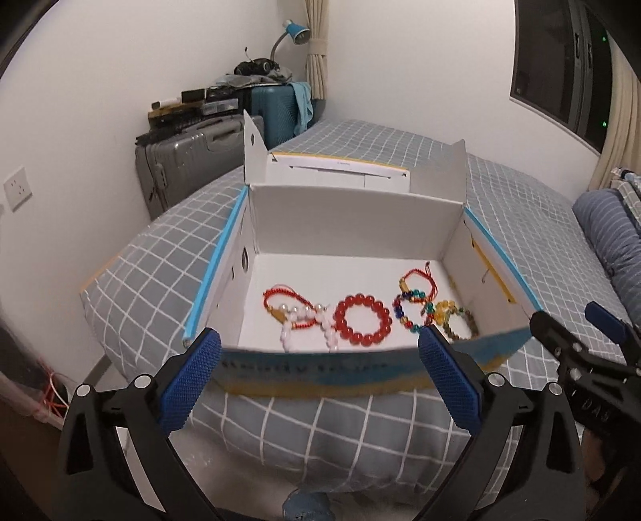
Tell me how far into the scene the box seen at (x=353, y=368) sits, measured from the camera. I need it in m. 0.169 m.
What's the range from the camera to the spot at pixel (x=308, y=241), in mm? 372 mm.
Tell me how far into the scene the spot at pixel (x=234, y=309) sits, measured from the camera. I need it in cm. 26.0 cm.
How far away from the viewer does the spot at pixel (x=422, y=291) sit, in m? 0.329 m.
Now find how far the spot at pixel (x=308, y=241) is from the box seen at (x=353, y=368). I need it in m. 0.235 m.
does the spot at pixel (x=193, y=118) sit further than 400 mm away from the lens Yep.
